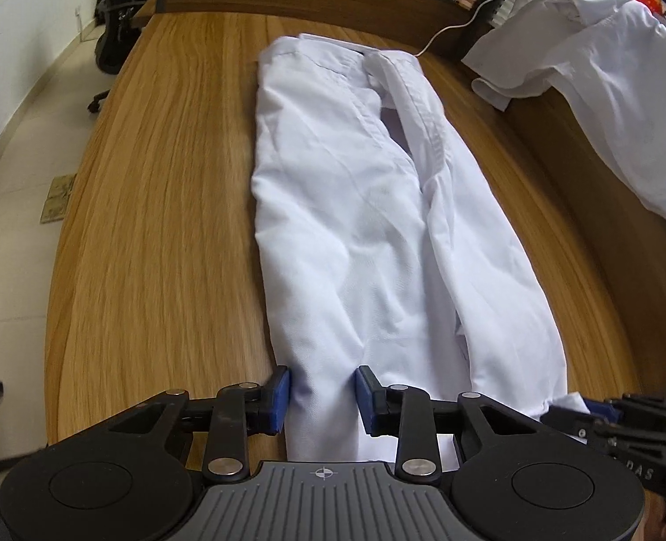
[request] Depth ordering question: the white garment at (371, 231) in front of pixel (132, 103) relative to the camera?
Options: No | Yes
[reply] Yes
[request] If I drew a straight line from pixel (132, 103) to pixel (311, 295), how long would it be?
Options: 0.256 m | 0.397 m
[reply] 0.256 m
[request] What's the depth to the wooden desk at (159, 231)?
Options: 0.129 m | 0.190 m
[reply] 0.190 m
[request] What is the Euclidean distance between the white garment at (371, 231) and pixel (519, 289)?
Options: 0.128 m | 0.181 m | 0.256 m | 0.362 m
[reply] 0.128 m
